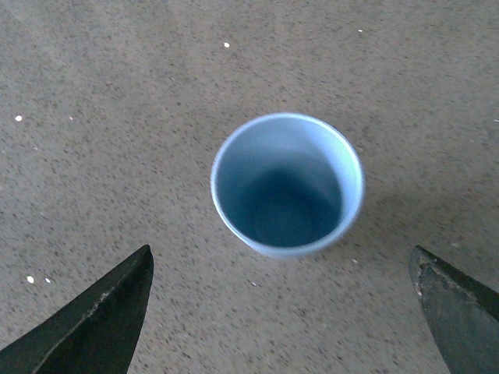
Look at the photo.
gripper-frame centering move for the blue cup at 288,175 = 21 mm right, 36 mm down
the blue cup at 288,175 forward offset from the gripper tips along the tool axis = 129 mm
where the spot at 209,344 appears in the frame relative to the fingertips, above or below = below
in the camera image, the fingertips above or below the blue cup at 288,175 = below
